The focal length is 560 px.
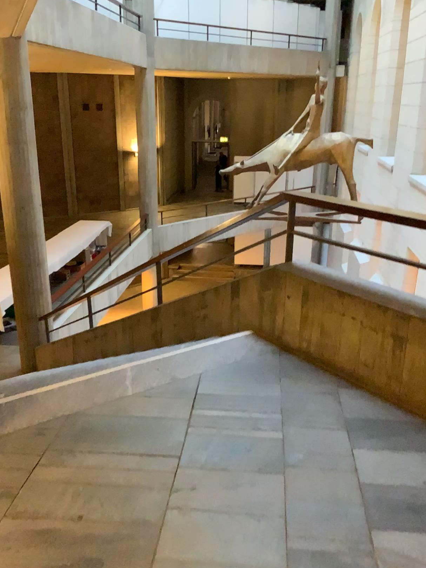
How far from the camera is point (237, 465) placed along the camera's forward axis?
93.4 inches

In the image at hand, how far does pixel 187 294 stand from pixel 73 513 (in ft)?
8.91

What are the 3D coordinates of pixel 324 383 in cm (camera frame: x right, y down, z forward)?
(61, 55, 309)

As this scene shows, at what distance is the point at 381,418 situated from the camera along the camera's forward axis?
9.01 feet

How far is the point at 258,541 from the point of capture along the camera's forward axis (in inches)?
77.1

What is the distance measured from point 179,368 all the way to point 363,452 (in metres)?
1.19

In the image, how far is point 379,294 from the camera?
118 inches

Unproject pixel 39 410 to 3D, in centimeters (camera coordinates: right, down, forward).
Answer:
(-86, 63, 279)

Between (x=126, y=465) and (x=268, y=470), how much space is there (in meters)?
0.60

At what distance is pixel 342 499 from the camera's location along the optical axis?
2.17 meters

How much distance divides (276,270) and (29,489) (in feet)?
6.59

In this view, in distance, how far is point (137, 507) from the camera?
83.5 inches

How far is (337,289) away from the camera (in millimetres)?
3206

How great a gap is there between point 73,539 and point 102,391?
1.07 meters

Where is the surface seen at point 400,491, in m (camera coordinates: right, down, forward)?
(0.74, 0.82, 2.20)

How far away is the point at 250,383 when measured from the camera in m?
3.08

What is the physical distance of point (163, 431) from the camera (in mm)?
2622
